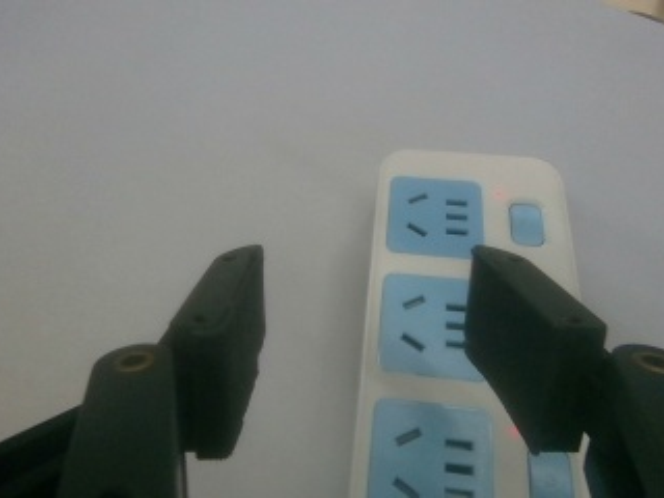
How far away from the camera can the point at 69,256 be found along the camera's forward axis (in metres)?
0.195

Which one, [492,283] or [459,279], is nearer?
[492,283]

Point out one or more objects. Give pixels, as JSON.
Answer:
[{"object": "strip", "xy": [453, 343]}]

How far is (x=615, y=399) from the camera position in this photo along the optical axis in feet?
0.210

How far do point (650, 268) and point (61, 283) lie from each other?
246mm

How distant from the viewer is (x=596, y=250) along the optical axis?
191 millimetres

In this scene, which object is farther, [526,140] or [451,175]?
[526,140]

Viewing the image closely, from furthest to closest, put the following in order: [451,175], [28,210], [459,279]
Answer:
[28,210] > [451,175] > [459,279]

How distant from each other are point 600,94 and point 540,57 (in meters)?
0.038

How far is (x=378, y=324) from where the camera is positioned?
5.79 inches

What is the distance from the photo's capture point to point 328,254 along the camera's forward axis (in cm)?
19.2

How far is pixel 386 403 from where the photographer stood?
0.135 m

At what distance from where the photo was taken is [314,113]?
0.232 m

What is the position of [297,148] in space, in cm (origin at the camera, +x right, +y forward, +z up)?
(-1.7, 22.1, 4.9)

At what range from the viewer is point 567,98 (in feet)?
0.765

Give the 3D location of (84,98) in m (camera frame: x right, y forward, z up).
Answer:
(-0.136, 0.244, 0.082)

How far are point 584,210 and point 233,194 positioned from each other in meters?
0.158
